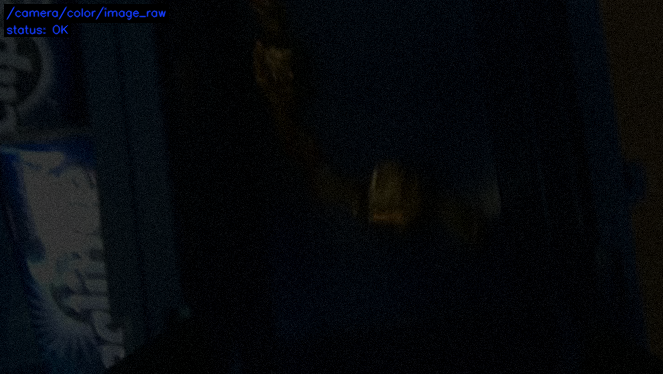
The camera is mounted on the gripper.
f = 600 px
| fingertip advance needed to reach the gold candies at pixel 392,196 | 8.4 centimeters |
